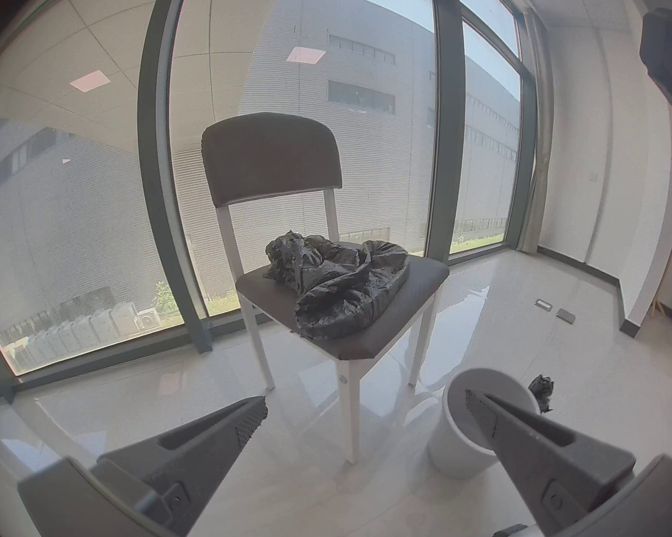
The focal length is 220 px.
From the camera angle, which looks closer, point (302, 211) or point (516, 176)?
point (302, 211)

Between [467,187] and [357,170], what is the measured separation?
3.401ft

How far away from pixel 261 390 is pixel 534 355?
1135 mm

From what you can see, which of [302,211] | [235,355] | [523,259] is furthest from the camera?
[523,259]

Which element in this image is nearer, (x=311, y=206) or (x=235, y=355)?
(x=235, y=355)

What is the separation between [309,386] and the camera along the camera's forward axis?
2.200 feet

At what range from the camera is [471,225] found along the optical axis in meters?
1.687

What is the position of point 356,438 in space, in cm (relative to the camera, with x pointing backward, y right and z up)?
(-36.6, 3.6, -35.3)

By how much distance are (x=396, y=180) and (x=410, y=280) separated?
985mm

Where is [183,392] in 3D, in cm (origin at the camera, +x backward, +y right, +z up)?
(-61.5, -56.2, -43.0)

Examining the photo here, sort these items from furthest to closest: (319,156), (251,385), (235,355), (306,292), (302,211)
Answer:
(302,211), (235,355), (251,385), (319,156), (306,292)

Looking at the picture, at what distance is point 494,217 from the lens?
185.4cm

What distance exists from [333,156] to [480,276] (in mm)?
1400

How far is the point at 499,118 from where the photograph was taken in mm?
1430

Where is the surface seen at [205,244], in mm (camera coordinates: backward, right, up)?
(-847, -550, 108)

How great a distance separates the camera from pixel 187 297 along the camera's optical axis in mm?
720

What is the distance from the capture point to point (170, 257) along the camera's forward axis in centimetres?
64.5

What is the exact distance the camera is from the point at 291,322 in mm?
314

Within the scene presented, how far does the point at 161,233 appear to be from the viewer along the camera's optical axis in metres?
0.611

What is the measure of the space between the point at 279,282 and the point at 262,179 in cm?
24.3

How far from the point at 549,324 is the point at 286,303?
1381 mm

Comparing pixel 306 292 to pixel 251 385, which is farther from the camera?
pixel 251 385

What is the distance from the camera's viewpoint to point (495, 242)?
203.0cm
